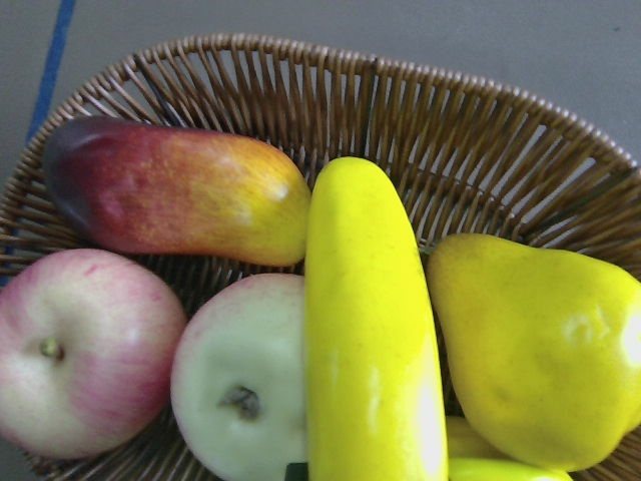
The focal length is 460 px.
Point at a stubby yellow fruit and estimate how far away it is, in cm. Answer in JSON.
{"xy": [375, 396], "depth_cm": 11.7}
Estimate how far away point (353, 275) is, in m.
0.13
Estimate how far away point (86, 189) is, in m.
0.18
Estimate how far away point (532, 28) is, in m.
0.22
